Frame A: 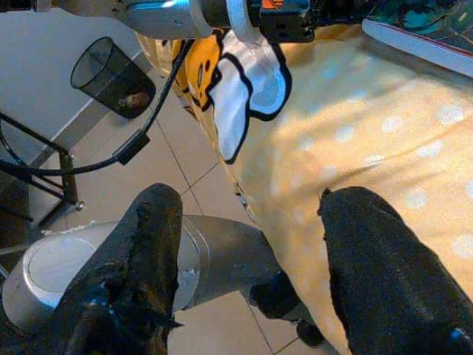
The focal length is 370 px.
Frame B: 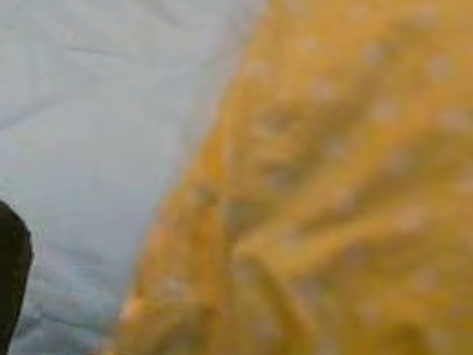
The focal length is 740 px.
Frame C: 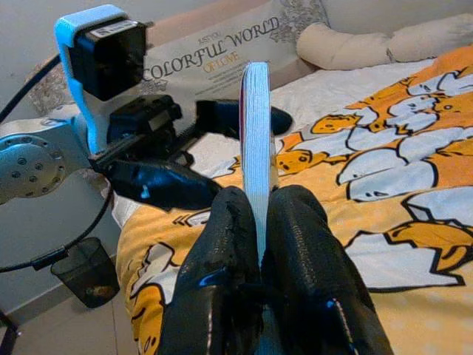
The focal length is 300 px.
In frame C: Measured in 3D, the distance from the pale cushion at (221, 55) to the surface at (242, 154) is 56.3 inches.
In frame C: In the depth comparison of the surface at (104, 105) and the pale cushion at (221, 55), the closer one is the surface at (104, 105).
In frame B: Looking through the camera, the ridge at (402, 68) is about 12.6 inches away.
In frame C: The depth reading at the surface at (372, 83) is 40.2 inches.
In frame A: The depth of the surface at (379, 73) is 8.1 inches.
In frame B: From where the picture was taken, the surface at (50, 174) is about 13.9 inches away.
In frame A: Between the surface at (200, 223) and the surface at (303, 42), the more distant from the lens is the surface at (200, 223).
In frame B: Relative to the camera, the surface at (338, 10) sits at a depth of 13.5 inches.
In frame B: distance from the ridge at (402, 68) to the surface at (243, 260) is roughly 4.2 inches
